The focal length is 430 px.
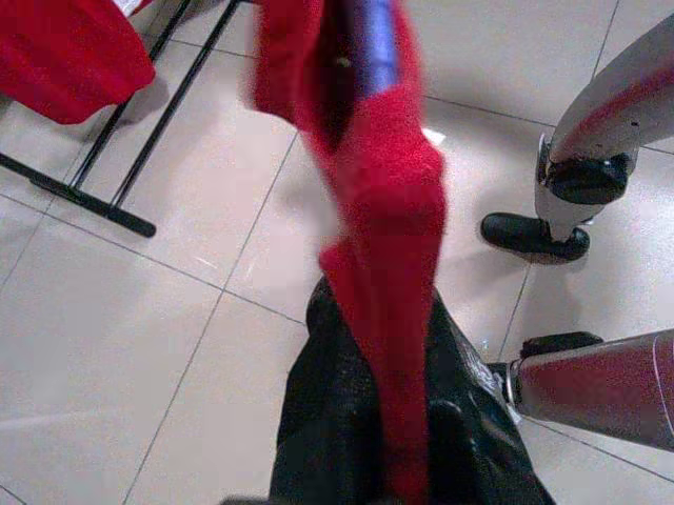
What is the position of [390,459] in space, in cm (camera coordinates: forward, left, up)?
(6.1, -0.7, -2.9)

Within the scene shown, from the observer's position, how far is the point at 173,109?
1022 millimetres

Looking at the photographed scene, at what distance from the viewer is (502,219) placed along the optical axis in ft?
2.56

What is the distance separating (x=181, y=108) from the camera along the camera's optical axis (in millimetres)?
1017

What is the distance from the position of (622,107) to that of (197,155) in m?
0.85

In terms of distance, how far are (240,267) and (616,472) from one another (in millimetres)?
744

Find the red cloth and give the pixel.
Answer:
(383, 241)

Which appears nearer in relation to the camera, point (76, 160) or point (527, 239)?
point (527, 239)

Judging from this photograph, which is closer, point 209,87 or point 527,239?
point 527,239

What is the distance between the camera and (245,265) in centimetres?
89.1

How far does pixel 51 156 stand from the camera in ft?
3.49

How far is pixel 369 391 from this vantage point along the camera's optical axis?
61 millimetres

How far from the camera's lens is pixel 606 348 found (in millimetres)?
354

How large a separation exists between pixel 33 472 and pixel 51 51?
2.709ft

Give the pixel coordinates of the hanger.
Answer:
(371,46)

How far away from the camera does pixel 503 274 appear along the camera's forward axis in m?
0.77

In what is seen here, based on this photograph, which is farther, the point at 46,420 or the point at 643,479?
the point at 46,420

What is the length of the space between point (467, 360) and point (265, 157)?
92.9cm

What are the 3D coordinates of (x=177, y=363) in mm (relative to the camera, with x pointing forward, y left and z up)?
(867, 333, -215)
